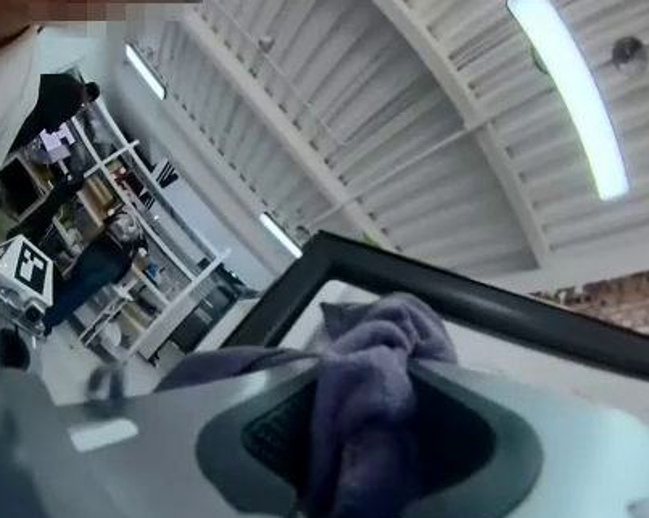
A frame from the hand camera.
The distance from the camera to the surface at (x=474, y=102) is 1.17 m.
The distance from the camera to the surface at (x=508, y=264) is 1.85 m.
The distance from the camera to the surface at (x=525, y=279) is 1.62 m.
